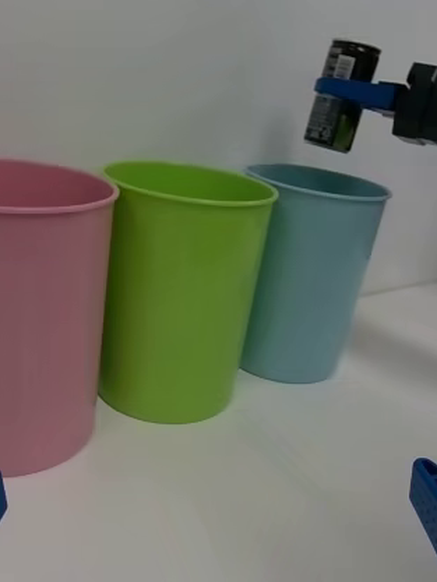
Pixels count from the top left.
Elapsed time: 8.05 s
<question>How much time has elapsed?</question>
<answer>The elapsed time is 8.05 s.</answer>
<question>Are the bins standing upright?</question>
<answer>Yes, the bins are standing upright.</answer>
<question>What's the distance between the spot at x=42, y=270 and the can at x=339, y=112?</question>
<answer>0.305 metres</answer>
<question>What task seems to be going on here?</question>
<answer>A gripper seems to be dropping a drink can into one of the bins.</answer>
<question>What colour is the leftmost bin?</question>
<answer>The leftmost bin is pink.</answer>
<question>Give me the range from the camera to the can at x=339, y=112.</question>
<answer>0.506 metres</answer>
